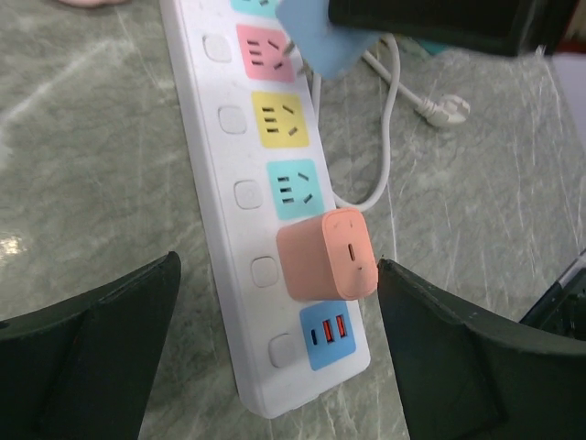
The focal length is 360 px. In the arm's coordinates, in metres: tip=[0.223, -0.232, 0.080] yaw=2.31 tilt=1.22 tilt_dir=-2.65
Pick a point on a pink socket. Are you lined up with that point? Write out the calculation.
Pink socket: at (264, 54)
Spot straight below the gripper: (237, 273)
Gap right in the picture ~ 0.007 m
Gap up in the picture ~ 0.130 m
Picture right, in the arm's axes = (cos(yaw), sin(yaw)) = (cos(2.31), sin(2.31)) = (-0.674, 0.739)
Picture up, in the arm's axes = (-sin(yaw), cos(yaw)) = (-0.739, -0.674)
Move = gap right * picture right + gap up * picture up = 0.007 * (-0.674, 0.739) + 0.130 * (-0.739, -0.674) = (-0.101, -0.082) m
Target = tip + move = (0.223, -0.232) + (-0.101, -0.082) = (0.122, -0.314) m
Distance to move = sqrt((-0.101)**2 + (-0.082)**2) = 0.130 m
Lined up (within 0.02 m)? 0.130 >= 0.02, so no
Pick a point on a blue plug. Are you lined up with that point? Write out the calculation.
Blue plug: at (320, 41)
Spot straight below the gripper: (237, 273)
Gap right in the picture ~ 0.006 m
Gap up in the picture ~ 0.095 m
Picture right, in the arm's axes = (cos(yaw), sin(yaw)) = (cos(2.31), sin(2.31)) = (-0.674, 0.739)
Picture up, in the arm's axes = (-sin(yaw), cos(yaw)) = (-0.739, -0.674)
Move = gap right * picture right + gap up * picture up = 0.006 * (-0.674, 0.739) + 0.095 * (-0.739, -0.674) = (-0.074, -0.060) m
Target = tip + move = (0.223, -0.232) + (-0.074, -0.060) = (0.149, -0.292) m
Distance to move = sqrt((-0.074)**2 + (-0.060)**2) = 0.095 m
Lined up (within 0.02 m)? 0.095 >= 0.02, so no
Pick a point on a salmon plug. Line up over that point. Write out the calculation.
Salmon plug: at (329, 256)
Spot straight below the gripper: (237, 273)
Gap right in the picture ~ 0.025 m
Gap up in the picture ~ 0.005 m
Picture right, in the arm's axes = (cos(yaw), sin(yaw)) = (cos(2.31), sin(2.31)) = (-0.674, 0.739)
Picture up, in the arm's axes = (-sin(yaw), cos(yaw)) = (-0.739, -0.674)
Move = gap right * picture right + gap up * picture up = 0.025 * (-0.674, 0.739) + 0.005 * (-0.739, -0.674) = (-0.021, 0.015) m
Target = tip + move = (0.223, -0.232) + (-0.021, 0.015) = (0.202, -0.217) m
Distance to move = sqrt((-0.021)**2 + 0.015**2) = 0.026 m
Lined up before moving (within 0.02 m)? 0.026 >= 0.02, so no
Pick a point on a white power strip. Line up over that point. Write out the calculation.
White power strip: at (206, 156)
Spot straight below the gripper: (237, 273)
Gap right in the picture ~ -0.020 m
Gap up in the picture ~ 0.059 m
Picture right, in the arm's axes = (cos(yaw), sin(yaw)) = (cos(2.31), sin(2.31)) = (-0.674, 0.739)
Picture up, in the arm's axes = (-sin(yaw), cos(yaw)) = (-0.739, -0.674)
Move = gap right * picture right + gap up * picture up = -0.020 * (-0.674, 0.739) + 0.059 * (-0.739, -0.674) = (-0.030, -0.055) m
Target = tip + move = (0.223, -0.232) + (-0.030, -0.055) = (0.193, -0.287) m
Distance to move = sqrt((-0.030)**2 + (-0.055)**2) = 0.063 m
Lined up before moving (within 0.02 m)? 0.063 >= 0.02, so no
